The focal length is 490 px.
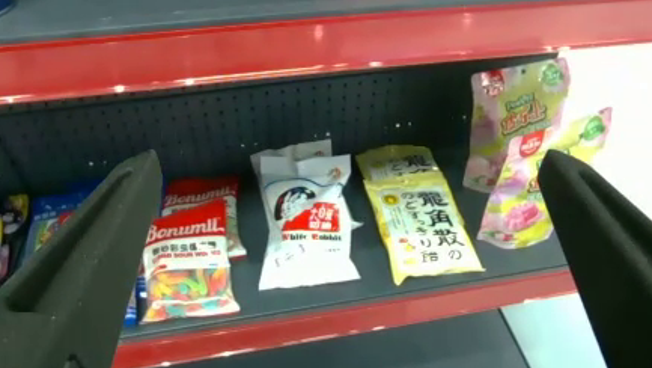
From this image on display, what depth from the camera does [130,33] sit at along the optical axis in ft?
1.143

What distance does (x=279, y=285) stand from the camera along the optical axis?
0.701 meters

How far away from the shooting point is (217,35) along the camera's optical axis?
1.164 ft

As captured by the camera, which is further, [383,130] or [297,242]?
[383,130]

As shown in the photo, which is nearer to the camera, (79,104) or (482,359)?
(79,104)

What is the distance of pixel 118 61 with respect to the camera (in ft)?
1.144

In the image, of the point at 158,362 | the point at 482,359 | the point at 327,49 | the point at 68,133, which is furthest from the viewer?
the point at 482,359

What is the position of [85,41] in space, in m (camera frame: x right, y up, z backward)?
(-0.171, 0.101, -0.343)

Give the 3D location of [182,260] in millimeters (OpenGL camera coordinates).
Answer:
(-204, -108, -693)

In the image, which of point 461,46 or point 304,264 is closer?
point 461,46

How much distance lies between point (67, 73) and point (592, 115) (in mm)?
633

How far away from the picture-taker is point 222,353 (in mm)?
668

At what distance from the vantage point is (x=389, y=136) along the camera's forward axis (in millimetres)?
910

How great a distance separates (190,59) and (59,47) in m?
0.091

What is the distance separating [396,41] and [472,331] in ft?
3.163

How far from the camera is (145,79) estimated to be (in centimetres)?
35.4

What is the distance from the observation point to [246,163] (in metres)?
0.877

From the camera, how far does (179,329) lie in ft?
2.121

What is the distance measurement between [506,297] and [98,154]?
69.1 cm

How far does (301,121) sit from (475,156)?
0.974ft

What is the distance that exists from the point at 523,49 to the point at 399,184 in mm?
445

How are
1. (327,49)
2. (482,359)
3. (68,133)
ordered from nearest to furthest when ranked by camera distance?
(327,49) < (68,133) < (482,359)

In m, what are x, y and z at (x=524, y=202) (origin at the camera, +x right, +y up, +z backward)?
(0.287, -0.027, -0.725)
